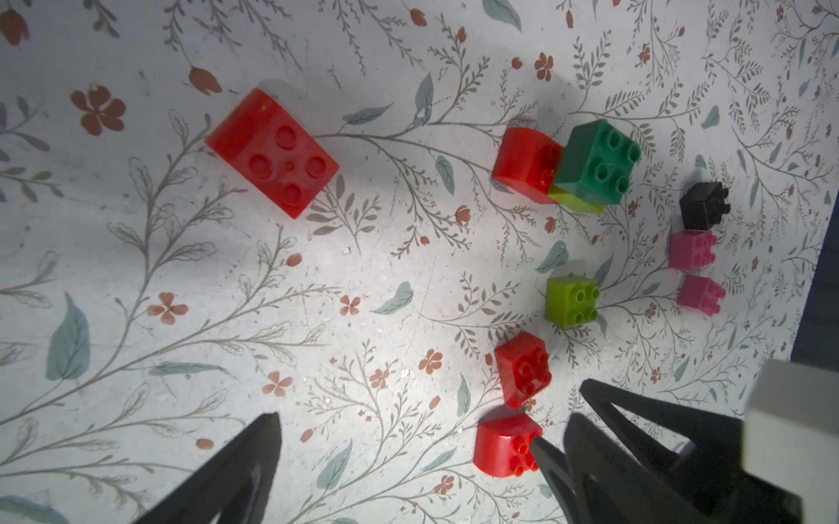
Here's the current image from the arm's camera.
- How much approach distance remains between the fingertips and the black brick at (705,205)?
- 0.202 m
- Which ways, and how much each, should the gripper shift so its fingertips land on the dark green brick at (597,160)?
- 0.093 m right, then 0.063 m up, then 0.096 m forward
- gripper pushed 0.09 m where it points... still short of the red curved brick at (527,165)?
- yes
- Estimate the left/right move needed to align the gripper with the red curved brick at (527,165).
- 0.067 m right
- The black brick at (705,205) is on the left or the right of the end effector?
- right
